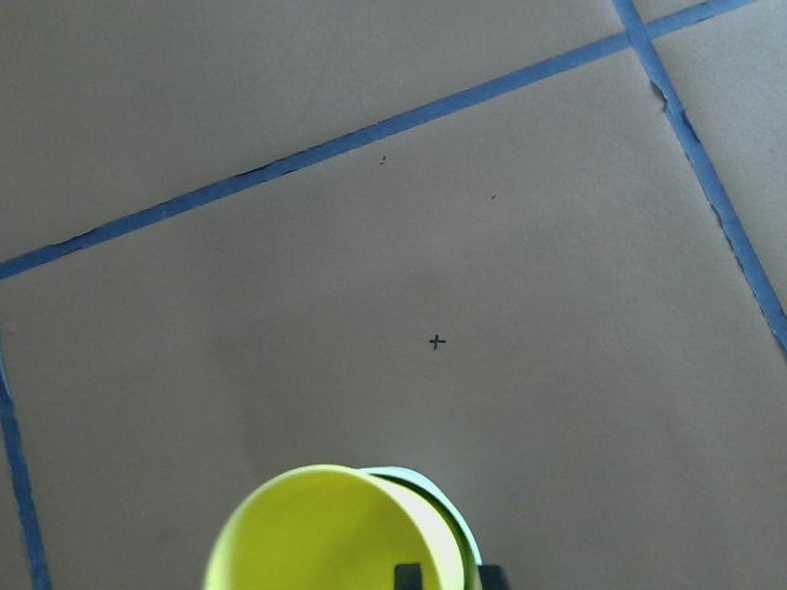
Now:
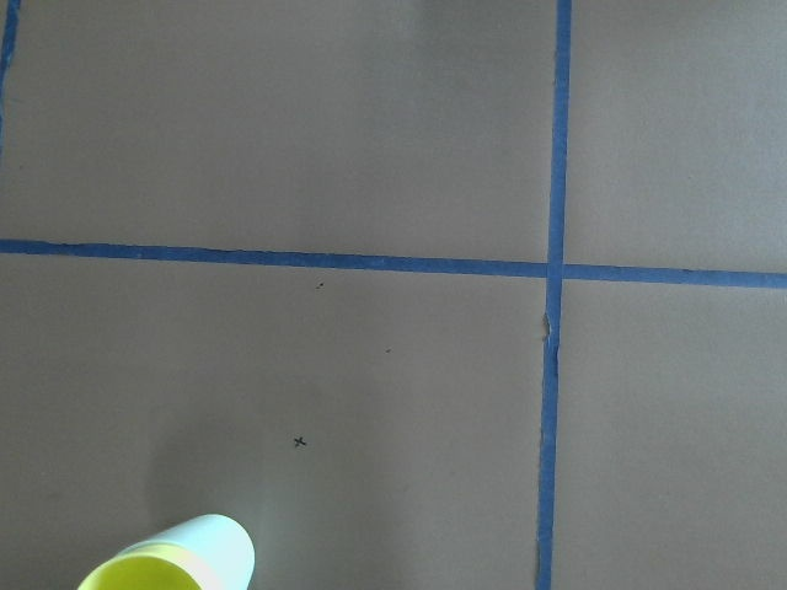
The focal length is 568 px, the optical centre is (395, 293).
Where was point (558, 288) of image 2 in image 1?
[652, 50]
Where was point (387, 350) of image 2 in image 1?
[493, 196]
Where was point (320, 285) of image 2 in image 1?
[384, 160]
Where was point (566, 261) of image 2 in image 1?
[645, 20]
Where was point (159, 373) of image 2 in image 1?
[238, 333]
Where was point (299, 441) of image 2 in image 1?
[436, 341]
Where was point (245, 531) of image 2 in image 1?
[419, 474]
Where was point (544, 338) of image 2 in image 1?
[663, 108]
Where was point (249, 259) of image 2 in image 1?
[291, 166]
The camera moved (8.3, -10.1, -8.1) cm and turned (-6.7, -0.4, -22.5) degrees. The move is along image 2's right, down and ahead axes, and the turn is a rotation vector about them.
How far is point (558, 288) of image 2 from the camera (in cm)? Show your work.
Match in image 1: (652, 50)
Lens distortion: small
Corrected for the turn = (652, 50) rotated by (6.7, 0.4, 22.5) degrees = (760, 95)
Parallax in x = 760 - 558 = 202 px
Pixels from centre = 760 - 395 = 365 px
Depth = (focal length * move right - pixels from centre * move ahead) / parallax = (568 * 8.3 - 365 * (-8.1)) / 202 = (4714.4 - (-2956.5)) / 202 = 7670.9 / 202 = 38.0 cm
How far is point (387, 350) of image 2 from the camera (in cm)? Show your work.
Match in image 1: (493, 196)
Lens distortion: small
Corrected for the turn = (493, 196) rotated by (6.7, 0.4, 22.5) degrees = (543, 175)
Parallax in y = 175 - 350 = -175 px
Pixels from centre = 175 - 293 = -118 px
Depth = (focal length * move down - pixels from centre * move ahead) / parallax = (568 * (-10.1) - (-118) * (-8.1)) / (-175) = (-5736.8 - 955.8) / (-175) = -6692.6 / (-175) = 38.2 cm
